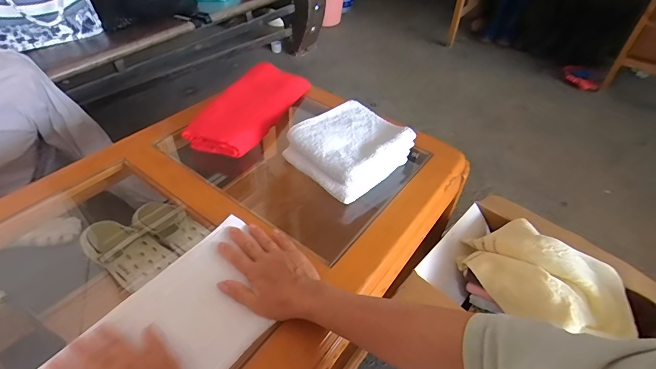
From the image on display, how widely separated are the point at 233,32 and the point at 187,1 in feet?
0.642

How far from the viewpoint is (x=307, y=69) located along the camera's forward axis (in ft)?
6.253

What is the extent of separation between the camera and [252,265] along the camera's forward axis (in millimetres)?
497

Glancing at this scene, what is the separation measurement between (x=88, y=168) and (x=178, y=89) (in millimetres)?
983

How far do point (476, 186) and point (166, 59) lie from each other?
115.3cm

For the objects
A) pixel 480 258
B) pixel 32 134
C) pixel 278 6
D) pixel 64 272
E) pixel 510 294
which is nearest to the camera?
pixel 510 294

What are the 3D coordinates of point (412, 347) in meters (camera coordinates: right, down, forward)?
(0.087, 0.168, 0.377)

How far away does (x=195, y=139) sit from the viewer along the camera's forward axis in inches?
27.36

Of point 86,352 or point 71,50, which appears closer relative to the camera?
point 86,352

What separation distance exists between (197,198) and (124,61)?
0.823 meters

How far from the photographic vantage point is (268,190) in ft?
3.970

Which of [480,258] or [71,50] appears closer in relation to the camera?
[480,258]

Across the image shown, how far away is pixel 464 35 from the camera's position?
82.74 inches

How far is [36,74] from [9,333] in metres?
0.585

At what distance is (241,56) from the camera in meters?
1.759

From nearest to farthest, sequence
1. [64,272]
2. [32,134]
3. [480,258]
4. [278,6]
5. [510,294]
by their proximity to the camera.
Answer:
[510,294]
[480,258]
[32,134]
[64,272]
[278,6]

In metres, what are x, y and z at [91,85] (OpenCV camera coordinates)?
(-0.740, -0.311, 1.141)

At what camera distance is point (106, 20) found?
1.227m

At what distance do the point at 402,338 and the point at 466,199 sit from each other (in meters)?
0.880

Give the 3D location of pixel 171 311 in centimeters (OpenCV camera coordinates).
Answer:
(-20.1, 16.3, 46.7)

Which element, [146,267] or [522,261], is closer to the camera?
[522,261]

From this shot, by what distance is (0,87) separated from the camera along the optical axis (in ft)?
2.650

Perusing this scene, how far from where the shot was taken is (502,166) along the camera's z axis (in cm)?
145.3
